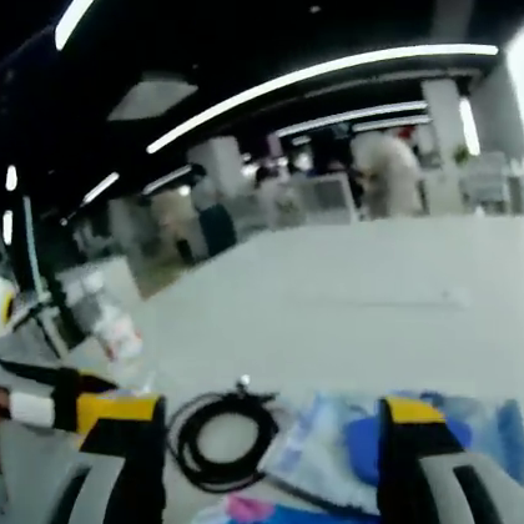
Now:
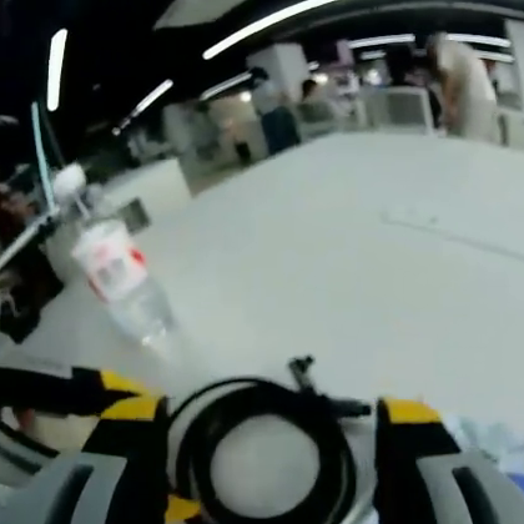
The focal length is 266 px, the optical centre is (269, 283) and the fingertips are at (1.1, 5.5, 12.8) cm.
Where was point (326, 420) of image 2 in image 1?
[260, 409]
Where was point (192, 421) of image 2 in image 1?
[181, 428]
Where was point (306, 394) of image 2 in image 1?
[246, 398]
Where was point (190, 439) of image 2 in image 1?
[182, 435]
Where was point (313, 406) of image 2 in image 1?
[251, 403]
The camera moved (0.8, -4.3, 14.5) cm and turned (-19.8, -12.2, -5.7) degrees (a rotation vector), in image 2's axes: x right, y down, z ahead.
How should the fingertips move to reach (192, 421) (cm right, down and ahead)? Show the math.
Match in image 1: (181, 428)
Lens distortion: large, but it has little effect on this depth
Without the rotation = (181, 428) rotated by (19.8, 12.2, 5.7) degrees = (239, 315)
Shift in y = 315 - 421 = -106 px
Pixels from centre = 315 - 283 = 32 px
Depth = (focal length · move down - pixels from centre · move ahead) / shift = (266 · (-4.3) - 32 · 14.5) / (-106) = (-1143.8 - 464) / (-106) = -1607.8 / (-106) = 15.2 cm
Right of the camera ≈ -5.0 cm
Down from the camera ≈ 9.0 cm
From the fingertips = (right, down, depth) - fingertips = (-5.0, 9.0, 15.2) - (1.1, 5.5, 12.8) = (-6.1, 3.5, 2.4) cm
Between the fingers? no
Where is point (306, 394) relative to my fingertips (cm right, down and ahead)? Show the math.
Match in image 1: (246, 398)
Lens distortion: small
Without the rotation = (246, 398) rotated by (19.8, 12.2, 5.7) degrees = (297, 300)
Shift in y = 300 - 394 = -94 px
Pixels from centre = 300 - 283 = 17 px
Depth = (focal length · move down - pixels from centre · move ahead) / shift = (266 · (-4.3) - 17 · 14.5) / (-94) = (-1143.8 - 246.5) / (-94) = -1390.3 / (-94) = 14.8 cm
Right of the camera ≈ 2.2 cm
Down from the camera ≈ 6.6 cm
From the fingertips = (right, down, depth) - fingertips = (2.2, 6.6, 14.8) - (1.1, 5.5, 12.8) = (1.1, 1.1, 2.0) cm
Between the fingers? no
